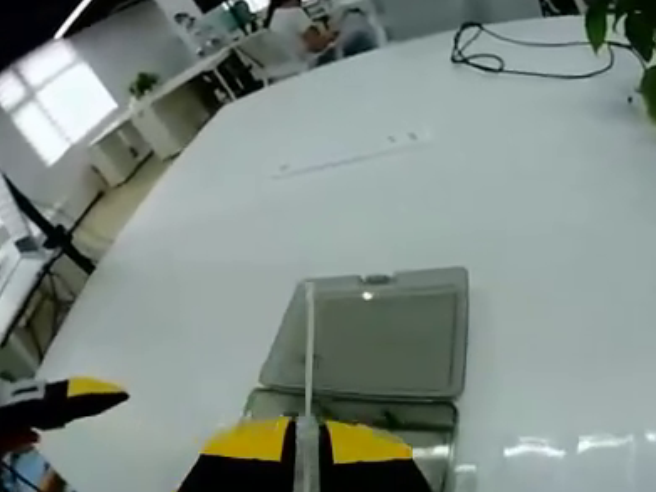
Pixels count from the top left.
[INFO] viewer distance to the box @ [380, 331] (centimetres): 27.9
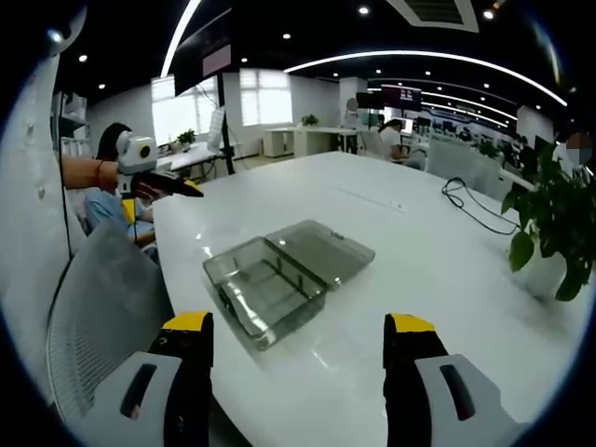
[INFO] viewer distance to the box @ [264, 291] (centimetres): 28.9
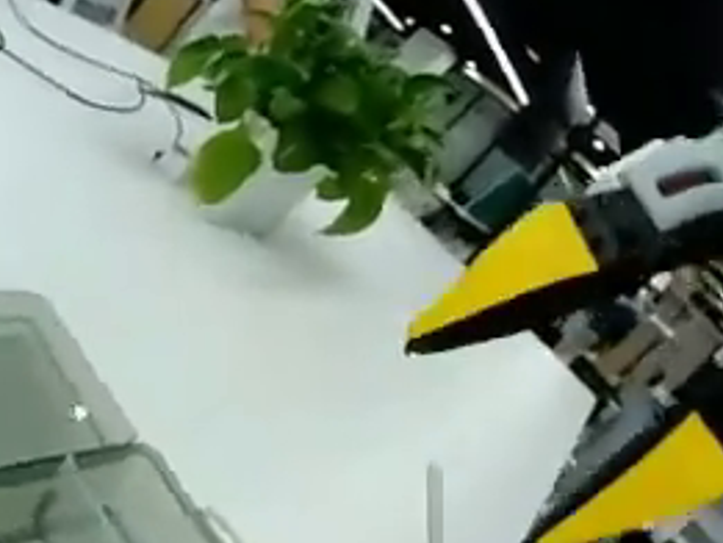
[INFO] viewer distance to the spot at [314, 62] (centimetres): 63.5
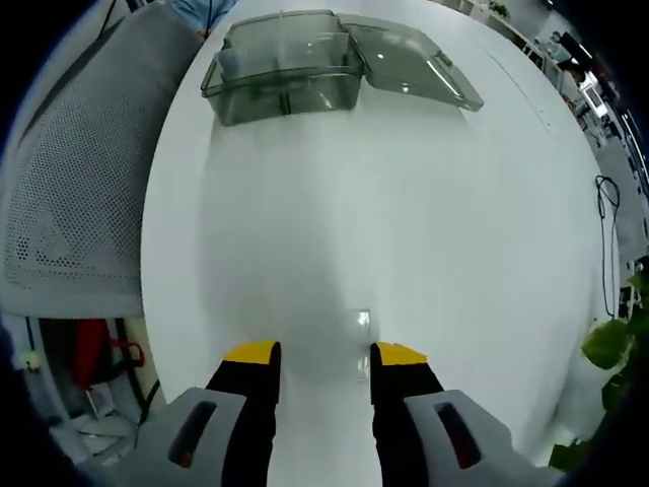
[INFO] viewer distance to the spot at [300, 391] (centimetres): 11.3
